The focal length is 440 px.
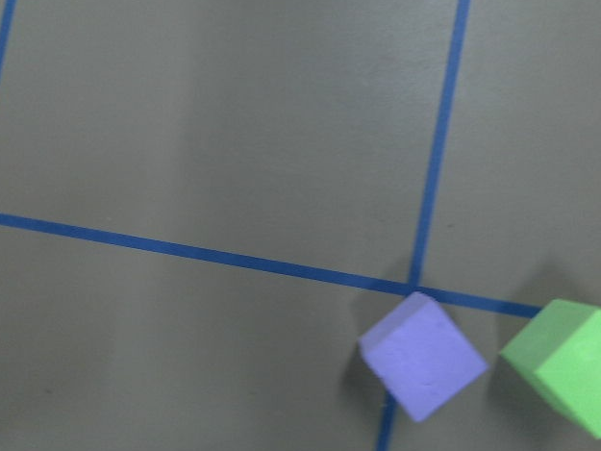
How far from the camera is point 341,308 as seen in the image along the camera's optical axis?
0.36m

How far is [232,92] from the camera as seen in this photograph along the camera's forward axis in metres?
0.38

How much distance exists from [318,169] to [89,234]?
203 millimetres

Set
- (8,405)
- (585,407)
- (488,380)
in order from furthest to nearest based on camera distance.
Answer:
(8,405) → (488,380) → (585,407)

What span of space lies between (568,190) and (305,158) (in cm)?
21.3

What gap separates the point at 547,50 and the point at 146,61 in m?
0.34

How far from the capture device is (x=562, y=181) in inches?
13.94

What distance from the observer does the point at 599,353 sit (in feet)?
0.95

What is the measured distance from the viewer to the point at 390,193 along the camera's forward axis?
1.194ft

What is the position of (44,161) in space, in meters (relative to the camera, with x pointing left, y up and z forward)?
(0.223, 0.056, 0.386)

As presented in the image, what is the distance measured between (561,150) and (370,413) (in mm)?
261

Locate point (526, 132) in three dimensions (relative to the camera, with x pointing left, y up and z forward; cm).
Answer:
(-18.3, 7.6, 35.8)

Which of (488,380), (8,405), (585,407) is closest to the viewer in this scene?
(585,407)

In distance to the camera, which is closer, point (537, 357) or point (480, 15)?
point (537, 357)

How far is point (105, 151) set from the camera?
38.3cm

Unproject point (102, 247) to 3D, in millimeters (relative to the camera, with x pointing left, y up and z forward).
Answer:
(169, -19, 379)

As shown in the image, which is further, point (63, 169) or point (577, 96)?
point (63, 169)

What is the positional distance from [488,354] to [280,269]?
0.588 ft

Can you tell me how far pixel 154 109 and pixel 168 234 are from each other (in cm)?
10.9

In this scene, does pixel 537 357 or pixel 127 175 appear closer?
pixel 537 357

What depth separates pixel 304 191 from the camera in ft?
1.21

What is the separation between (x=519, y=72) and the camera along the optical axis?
361 millimetres

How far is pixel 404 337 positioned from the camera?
0.30 m
